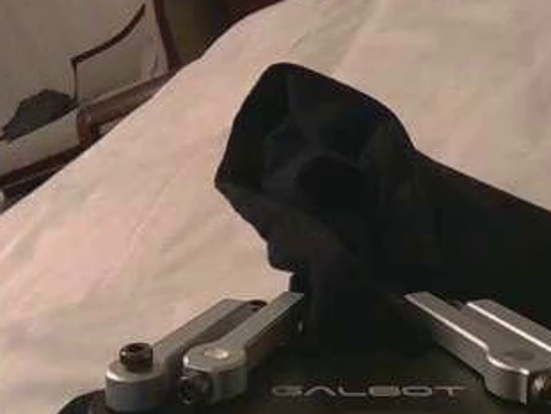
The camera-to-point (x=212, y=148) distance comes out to 66 cm.
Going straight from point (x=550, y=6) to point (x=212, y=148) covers 33 cm.
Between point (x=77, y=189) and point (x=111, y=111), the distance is 112 cm.
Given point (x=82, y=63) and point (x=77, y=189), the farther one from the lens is point (x=82, y=63).
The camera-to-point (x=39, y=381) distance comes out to 41 cm.
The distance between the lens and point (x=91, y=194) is 75 cm.
